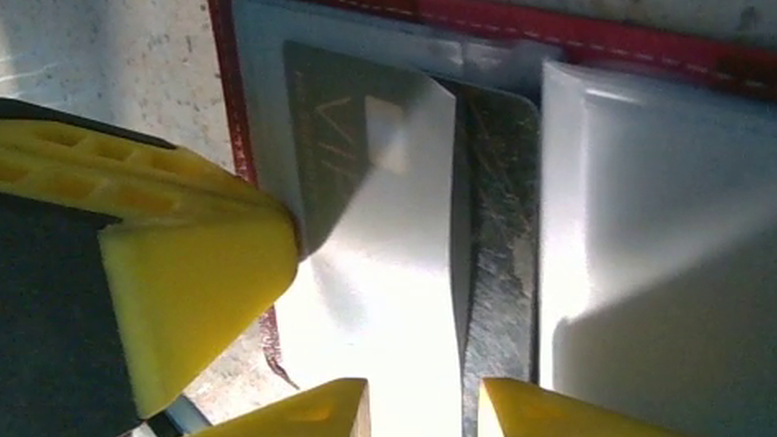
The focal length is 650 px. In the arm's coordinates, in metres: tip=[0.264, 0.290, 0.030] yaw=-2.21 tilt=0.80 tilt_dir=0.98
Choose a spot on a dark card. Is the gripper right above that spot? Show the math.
Dark card: pixel (495, 247)
Going straight down, the gripper lands at: (493, 355)
Offset right in the image ≈ -0.001 m
Offset up in the image ≈ 0.021 m
Image right, in the arm's axes = (cos(yaw), sin(yaw)) = (cos(-2.21), sin(-2.21)) = (-0.597, -0.803)
Image up, in the arm's axes = (-sin(yaw), cos(yaw)) = (0.803, -0.597)
Move = offset right * image right + offset up * image up = -0.001 * (-0.597, -0.803) + 0.021 * (0.803, -0.597) = (0.017, -0.012) m
New position = tip + move = (0.264, 0.290) + (0.017, -0.012) = (0.281, 0.278) m
Length of the move = sqrt(0.017^2 + (-0.012)^2) = 0.021 m
Lined up (within 0.02 m)? 0.021 >= 0.02, so no
